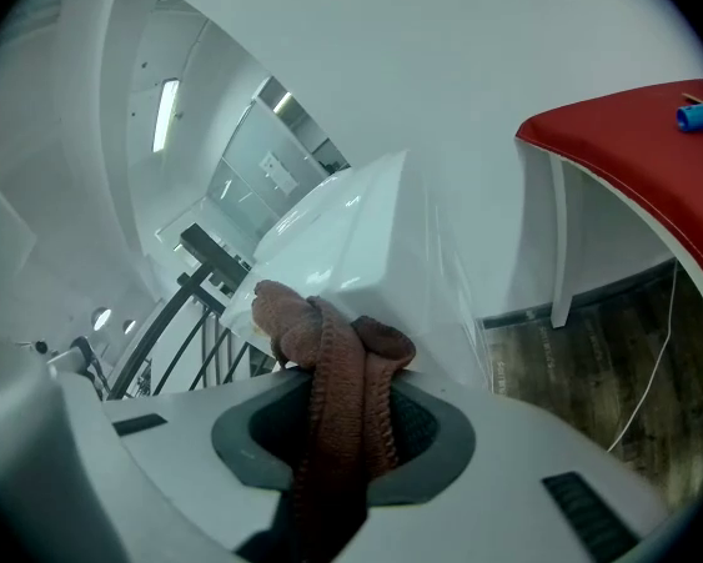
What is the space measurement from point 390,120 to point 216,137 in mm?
3489

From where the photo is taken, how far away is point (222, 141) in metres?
2.202

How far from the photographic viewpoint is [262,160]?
2.390 metres

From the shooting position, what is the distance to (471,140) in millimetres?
309

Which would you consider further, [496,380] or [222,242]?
[222,242]

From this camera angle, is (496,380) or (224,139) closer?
(496,380)

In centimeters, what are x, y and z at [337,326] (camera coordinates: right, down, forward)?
(-0.6, 2.1, 8.8)

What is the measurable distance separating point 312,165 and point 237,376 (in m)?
3.050

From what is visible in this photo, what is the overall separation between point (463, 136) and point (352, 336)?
470 mm

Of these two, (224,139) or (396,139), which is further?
(224,139)

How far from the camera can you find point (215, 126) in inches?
78.64

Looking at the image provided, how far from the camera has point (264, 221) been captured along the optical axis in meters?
3.316

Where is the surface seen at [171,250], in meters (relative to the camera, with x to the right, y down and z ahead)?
(-3.250, -0.536, 2.581)

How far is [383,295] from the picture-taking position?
0.097 metres

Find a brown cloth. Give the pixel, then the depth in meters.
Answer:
[335,357], 0.079 meters

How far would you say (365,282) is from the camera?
0.098m

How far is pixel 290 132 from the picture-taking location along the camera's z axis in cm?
202.3

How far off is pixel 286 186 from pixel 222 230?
1.927m
